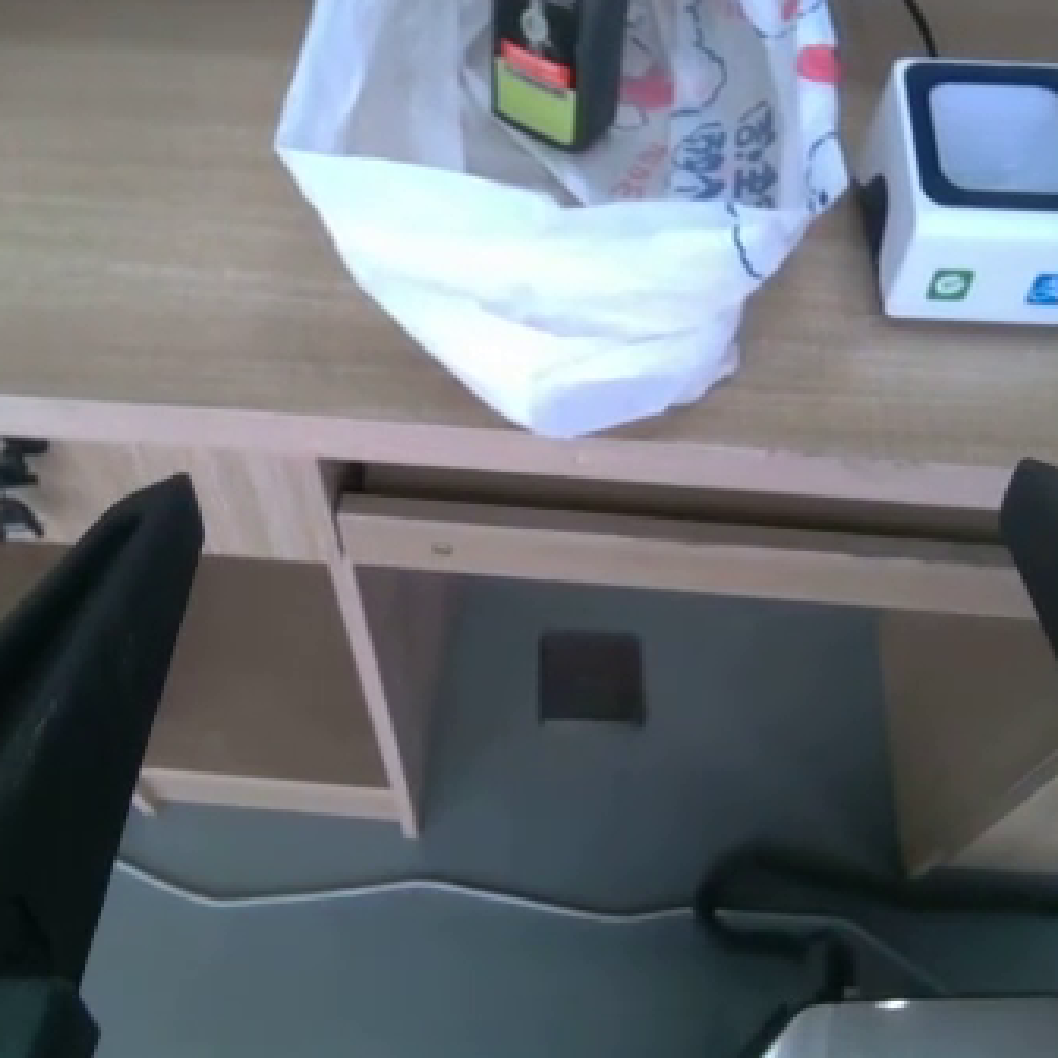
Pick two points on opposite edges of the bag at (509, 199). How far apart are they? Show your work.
Real size ≈ 22.0 cm
Edges: (310, 199), (832, 199)
Size in pixels = 832 - 310 = 522 px
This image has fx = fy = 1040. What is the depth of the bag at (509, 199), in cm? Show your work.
Depth = focal length * real size / size in pixels = 1040 * 22.0 / 522 = 43.8 cm
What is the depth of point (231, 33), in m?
0.616
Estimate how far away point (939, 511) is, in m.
0.535
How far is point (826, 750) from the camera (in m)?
1.134
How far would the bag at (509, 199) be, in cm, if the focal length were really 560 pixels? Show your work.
Depth = focal length * real size / size in pixels = 560 * 22.0 / 522 = 23.6 cm
